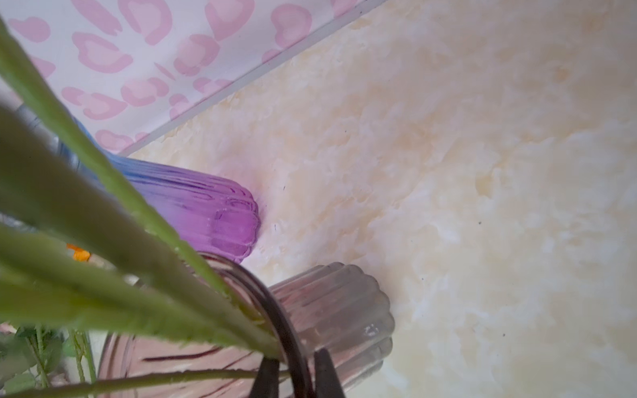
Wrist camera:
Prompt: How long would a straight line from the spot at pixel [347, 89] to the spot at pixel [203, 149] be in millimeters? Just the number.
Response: 229

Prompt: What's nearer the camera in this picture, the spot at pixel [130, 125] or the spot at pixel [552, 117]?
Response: spot at pixel [552, 117]

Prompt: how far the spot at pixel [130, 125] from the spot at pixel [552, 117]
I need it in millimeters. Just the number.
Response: 581

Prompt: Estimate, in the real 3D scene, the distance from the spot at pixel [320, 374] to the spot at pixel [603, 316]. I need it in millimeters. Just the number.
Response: 261

